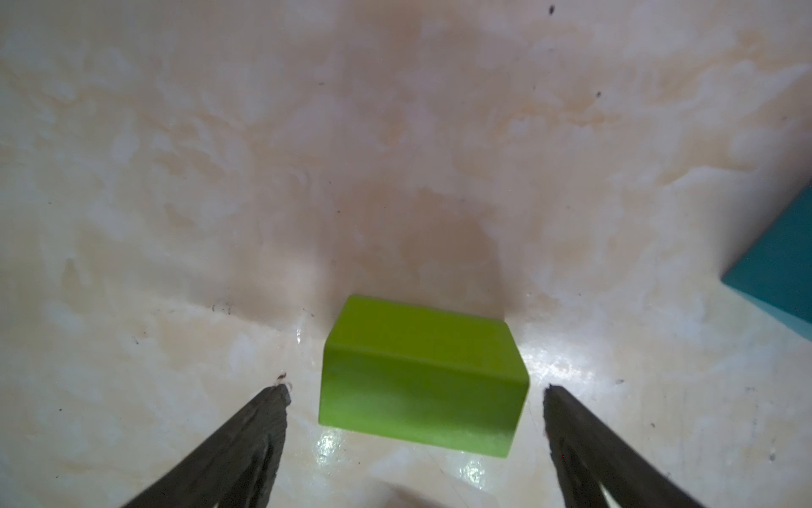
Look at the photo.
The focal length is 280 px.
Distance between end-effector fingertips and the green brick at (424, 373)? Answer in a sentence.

The green brick at (424, 373) lies roughly 2.2 centimeters from the fingertips.

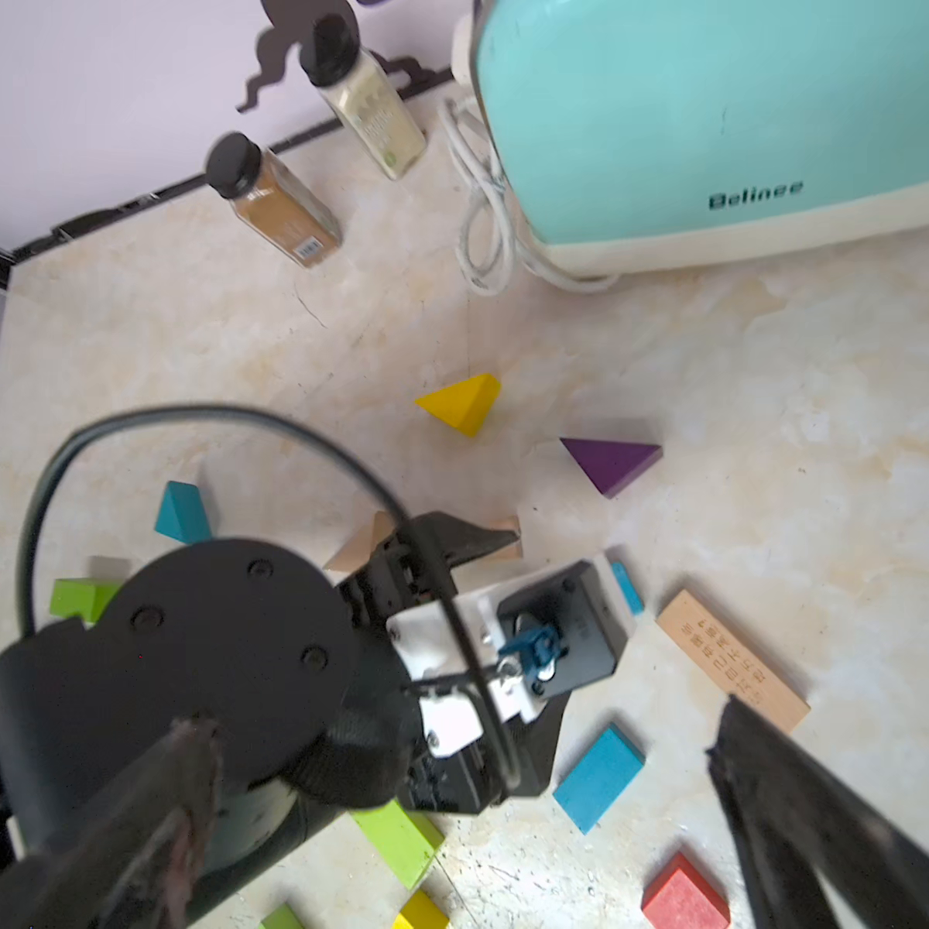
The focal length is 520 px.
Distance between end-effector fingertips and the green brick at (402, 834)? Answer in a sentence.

The green brick at (402, 834) lies roughly 28.5 centimeters from the fingertips.

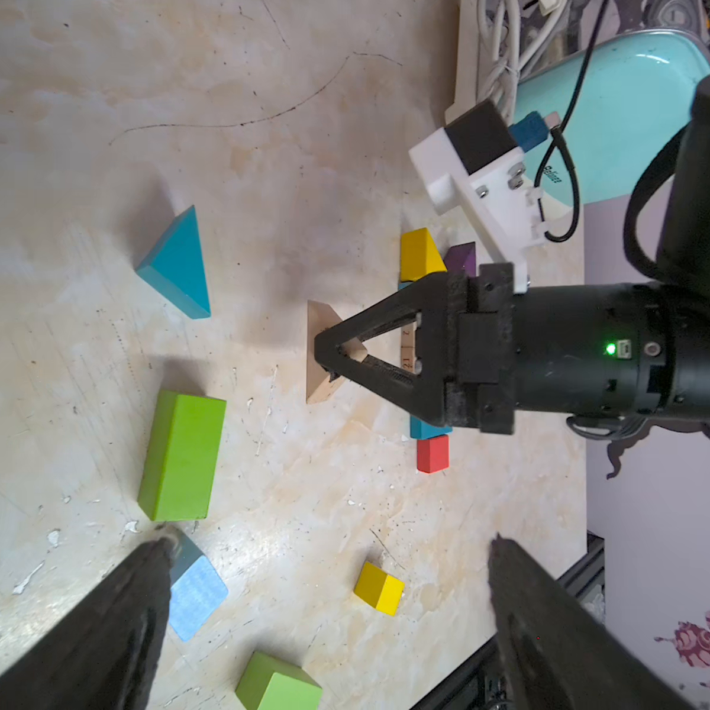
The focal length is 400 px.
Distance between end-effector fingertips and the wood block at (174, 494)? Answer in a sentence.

The wood block at (174, 494) lies roughly 13.4 centimeters from the fingertips.

